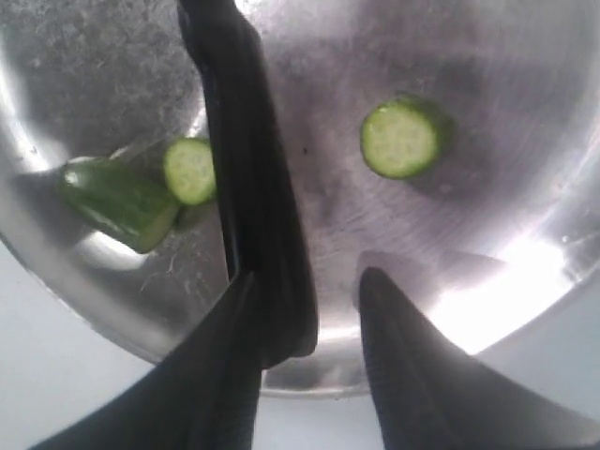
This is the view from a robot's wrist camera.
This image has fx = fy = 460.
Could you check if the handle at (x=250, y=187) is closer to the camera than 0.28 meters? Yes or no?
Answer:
Yes.
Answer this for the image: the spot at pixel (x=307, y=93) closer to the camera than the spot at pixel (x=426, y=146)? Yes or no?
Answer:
No.
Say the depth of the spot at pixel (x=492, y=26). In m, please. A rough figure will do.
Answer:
0.13 meters.
